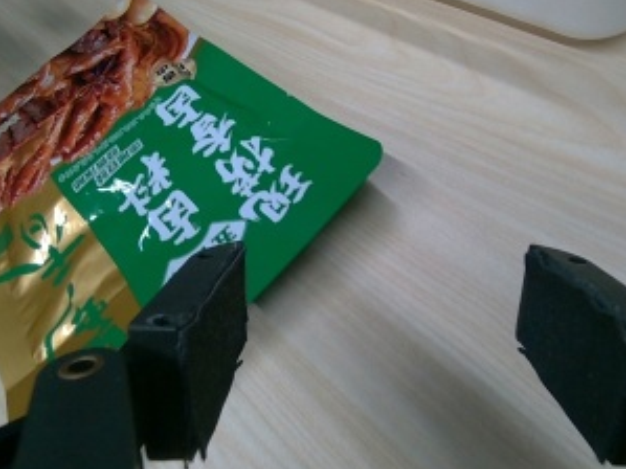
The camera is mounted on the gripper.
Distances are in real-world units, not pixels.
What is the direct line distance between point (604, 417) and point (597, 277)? roughly 24 millimetres
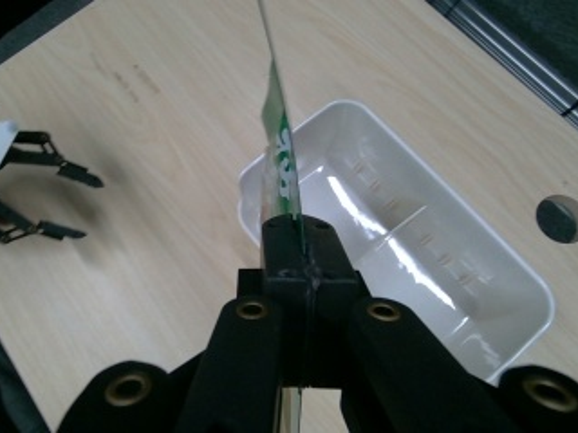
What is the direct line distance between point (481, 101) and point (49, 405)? roughly 543 millimetres
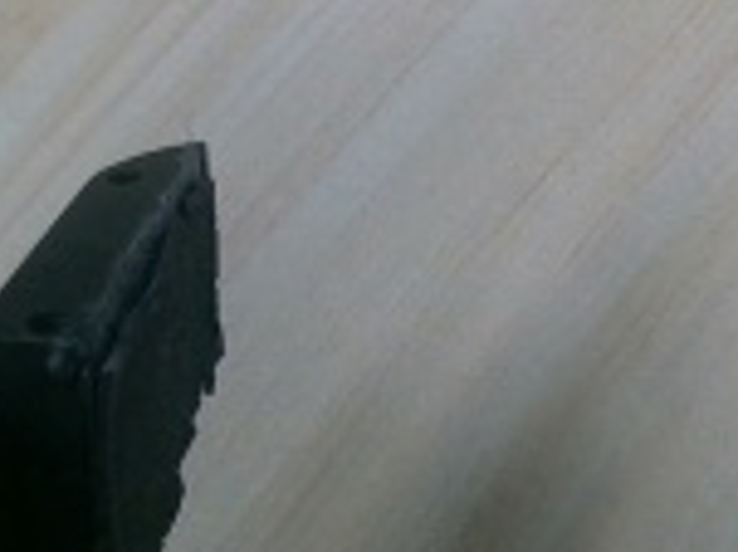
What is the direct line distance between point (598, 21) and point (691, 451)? roughly 64 millimetres
